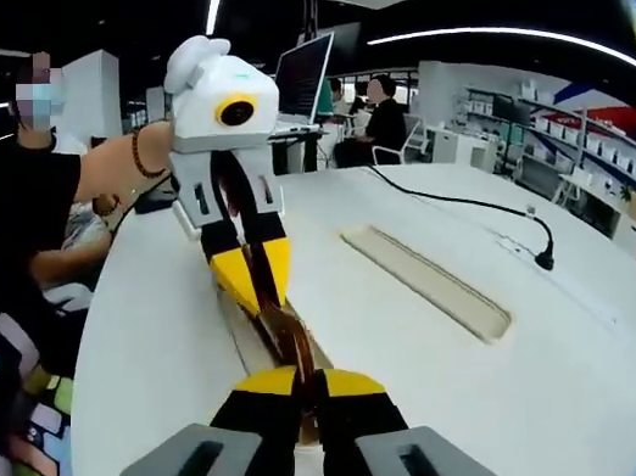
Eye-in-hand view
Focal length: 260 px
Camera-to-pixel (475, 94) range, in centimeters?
approx. 389.1 centimeters
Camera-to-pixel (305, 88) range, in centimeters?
approx. 56.2 centimeters
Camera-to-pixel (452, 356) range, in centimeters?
approx. 17.5 centimeters
